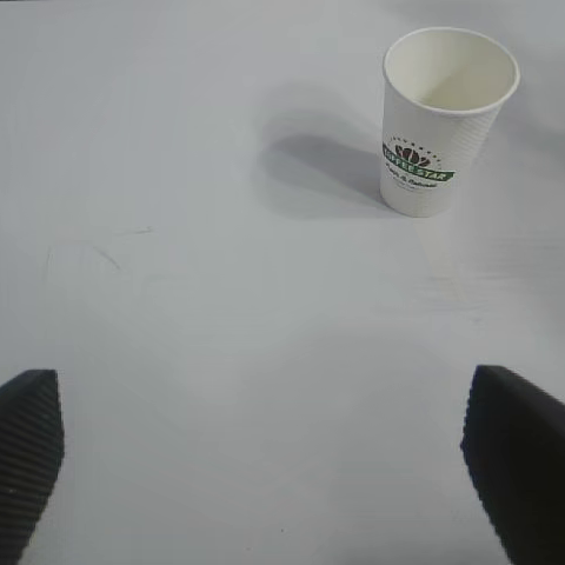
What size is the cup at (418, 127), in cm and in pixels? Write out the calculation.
True size ~ 13.1 cm
Edge pixels: (381, 193), (473, 31)
Size in the image = sqrt((473 - 381)**2 + (193 - 31)**2) = 186 px
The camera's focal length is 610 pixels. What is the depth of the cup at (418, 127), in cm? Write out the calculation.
Distance = focal length * true size / size in the image = 610 * 13.1 / 186 = 43.0 cm
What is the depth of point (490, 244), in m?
0.47
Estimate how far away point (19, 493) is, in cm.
10.3
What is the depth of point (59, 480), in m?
0.37
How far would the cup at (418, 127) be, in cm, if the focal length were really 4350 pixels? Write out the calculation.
Distance = focal length * true size / size in the image = 4350 * 13.1 / 186 = 306.4 cm
